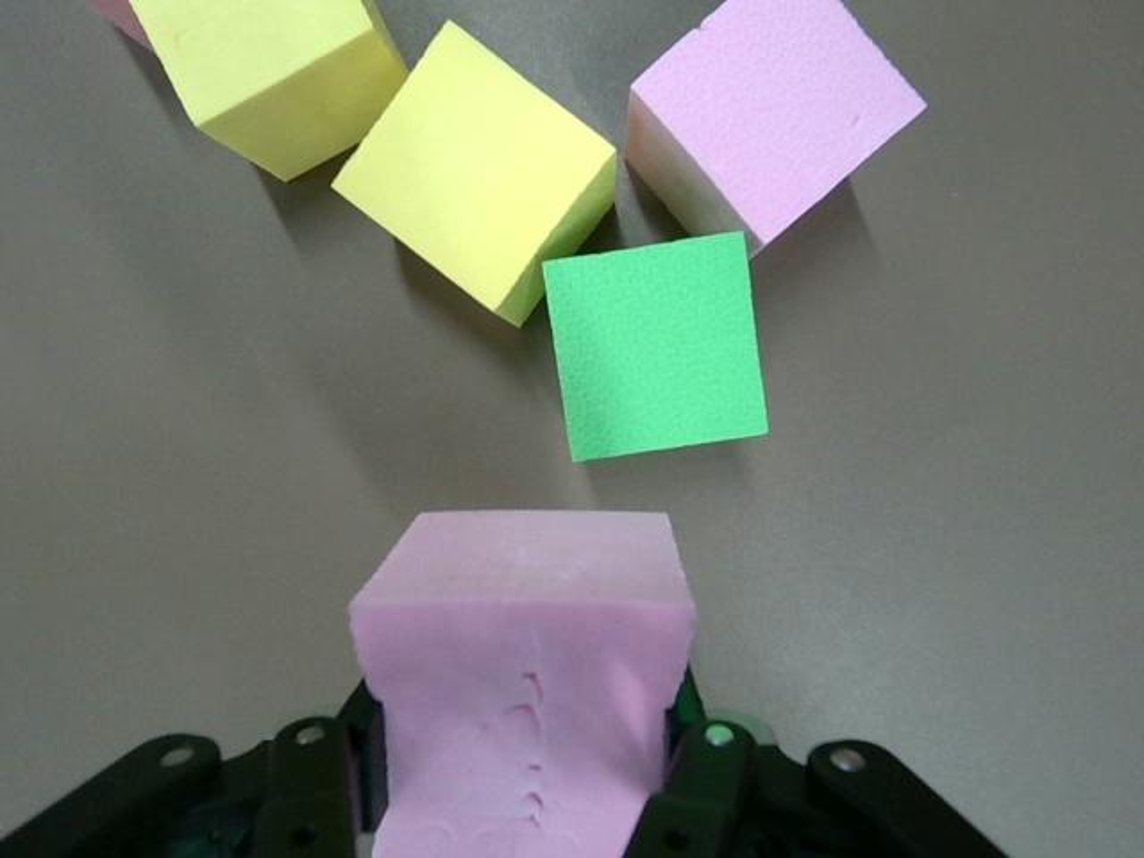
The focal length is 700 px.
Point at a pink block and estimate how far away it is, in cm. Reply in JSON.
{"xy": [522, 639], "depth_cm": 12.0}
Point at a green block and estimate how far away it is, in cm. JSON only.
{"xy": [653, 322], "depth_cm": 20.4}
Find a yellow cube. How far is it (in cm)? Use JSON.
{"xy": [478, 170], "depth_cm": 20.2}
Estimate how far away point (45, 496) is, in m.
0.278
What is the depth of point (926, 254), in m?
0.258
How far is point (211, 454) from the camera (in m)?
0.275
